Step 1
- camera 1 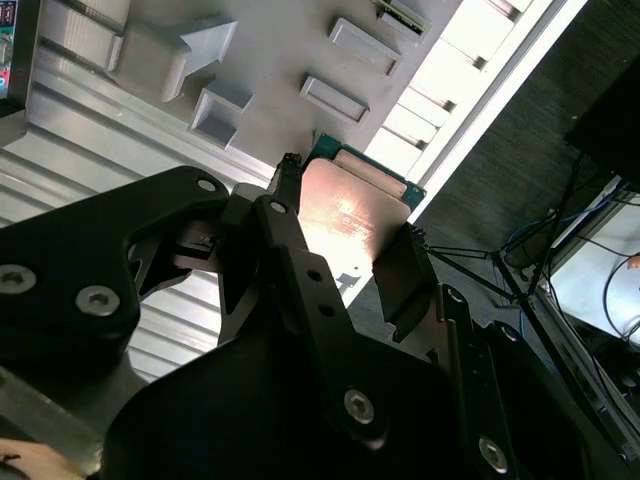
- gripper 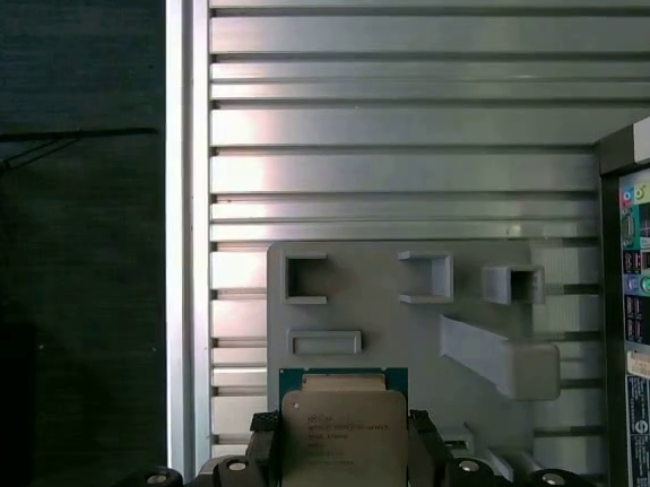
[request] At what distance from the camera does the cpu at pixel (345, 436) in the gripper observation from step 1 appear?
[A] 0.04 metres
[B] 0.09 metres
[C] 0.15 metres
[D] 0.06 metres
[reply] C
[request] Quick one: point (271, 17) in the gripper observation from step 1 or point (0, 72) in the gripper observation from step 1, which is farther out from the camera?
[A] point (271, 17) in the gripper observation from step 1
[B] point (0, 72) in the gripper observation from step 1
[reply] B
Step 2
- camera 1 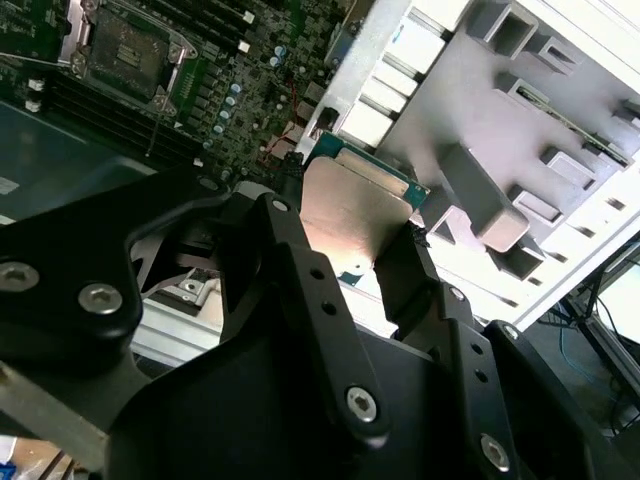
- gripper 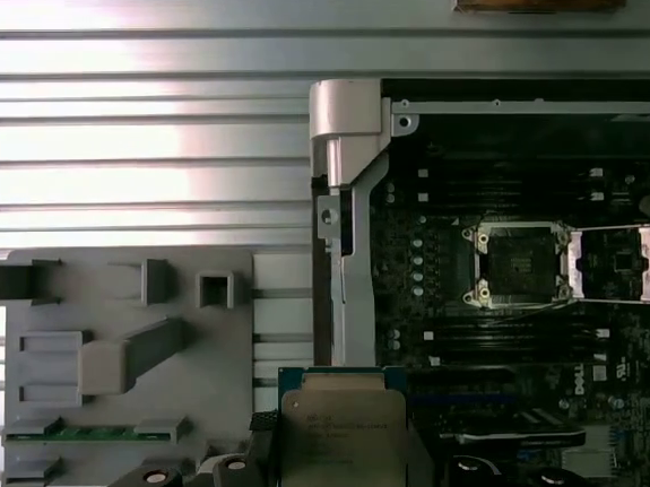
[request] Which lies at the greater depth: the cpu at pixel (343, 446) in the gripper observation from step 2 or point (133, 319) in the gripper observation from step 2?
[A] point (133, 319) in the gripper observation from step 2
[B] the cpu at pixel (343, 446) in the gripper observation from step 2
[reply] A
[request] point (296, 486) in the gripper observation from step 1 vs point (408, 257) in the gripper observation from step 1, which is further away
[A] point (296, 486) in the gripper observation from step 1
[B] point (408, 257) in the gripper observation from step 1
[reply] B
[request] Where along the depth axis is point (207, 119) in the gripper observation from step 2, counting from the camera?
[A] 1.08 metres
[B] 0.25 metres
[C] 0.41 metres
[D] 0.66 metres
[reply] C
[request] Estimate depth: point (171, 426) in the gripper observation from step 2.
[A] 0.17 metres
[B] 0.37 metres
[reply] B
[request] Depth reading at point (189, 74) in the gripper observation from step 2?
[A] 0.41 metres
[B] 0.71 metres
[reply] A
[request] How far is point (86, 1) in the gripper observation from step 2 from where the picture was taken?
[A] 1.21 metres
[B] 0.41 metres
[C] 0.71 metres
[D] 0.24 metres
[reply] B
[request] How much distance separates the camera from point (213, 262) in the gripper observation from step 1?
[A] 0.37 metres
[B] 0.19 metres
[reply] A
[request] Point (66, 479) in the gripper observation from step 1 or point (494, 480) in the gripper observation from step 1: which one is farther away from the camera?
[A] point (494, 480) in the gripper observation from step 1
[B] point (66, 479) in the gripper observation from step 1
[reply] B
